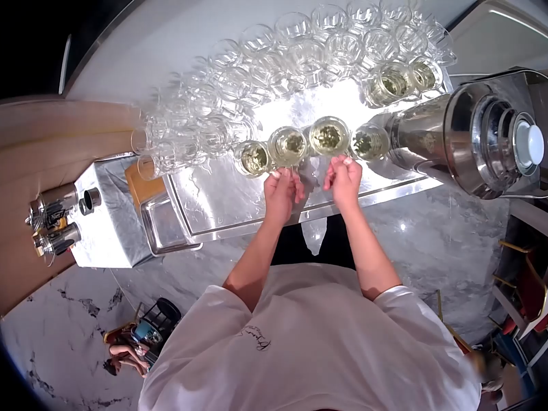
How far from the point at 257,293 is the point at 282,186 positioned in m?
0.23

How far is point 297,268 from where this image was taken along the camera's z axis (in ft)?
1.89

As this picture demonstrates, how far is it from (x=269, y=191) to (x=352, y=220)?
0.17m

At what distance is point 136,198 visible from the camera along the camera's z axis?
0.93 metres

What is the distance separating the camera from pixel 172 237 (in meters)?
0.94

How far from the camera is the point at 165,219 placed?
0.96m

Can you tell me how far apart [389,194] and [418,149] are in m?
0.14

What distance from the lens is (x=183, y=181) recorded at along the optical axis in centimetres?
60.0

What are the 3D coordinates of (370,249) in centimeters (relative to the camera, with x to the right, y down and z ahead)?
(18.6, 8.7, 37.3)

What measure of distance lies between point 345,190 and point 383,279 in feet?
0.64

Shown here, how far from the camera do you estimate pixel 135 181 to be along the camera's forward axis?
1.06 meters

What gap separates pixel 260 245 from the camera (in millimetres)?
415

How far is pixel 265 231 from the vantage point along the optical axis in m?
0.42

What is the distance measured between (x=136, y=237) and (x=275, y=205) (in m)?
0.96

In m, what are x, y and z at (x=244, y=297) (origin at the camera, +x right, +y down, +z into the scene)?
(-0.062, 0.189, 0.402)

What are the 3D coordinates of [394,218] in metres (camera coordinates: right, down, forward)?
(0.792, 0.094, 1.234)

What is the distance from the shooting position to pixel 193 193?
1.981 feet

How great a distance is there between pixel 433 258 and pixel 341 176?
1.46 metres
